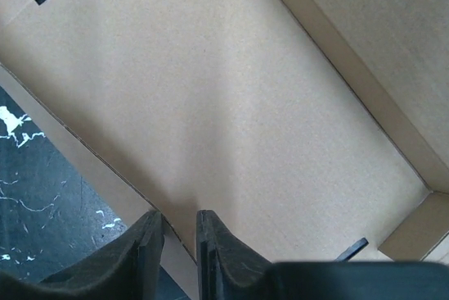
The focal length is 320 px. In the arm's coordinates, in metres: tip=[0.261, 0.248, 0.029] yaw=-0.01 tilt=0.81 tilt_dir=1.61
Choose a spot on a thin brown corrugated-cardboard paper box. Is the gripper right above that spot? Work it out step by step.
Thin brown corrugated-cardboard paper box: pixel (188, 95)
Where the gripper would land: (179, 211)
Gap right in the image ≈ 0.004 m
Gap up in the image ≈ 0.057 m
Image right, in the arm's axes = (cos(yaw), sin(yaw)) = (cos(-0.01), sin(-0.01)) = (1.000, -0.010)
Image up, in the arm's axes = (-sin(yaw), cos(yaw)) = (0.010, 1.000)
Move = gap right · image right + gap up · image up = 0.004 · (1.000, -0.010) + 0.057 · (0.010, 1.000) = (0.005, 0.057) m
Target = tip + move = (0.261, 0.248) + (0.005, 0.057) = (0.266, 0.305) m
Distance to move = √(0.005² + 0.057²) = 0.057 m
Lined up (within 0.02 m)? 0.057 ≥ 0.02, so no
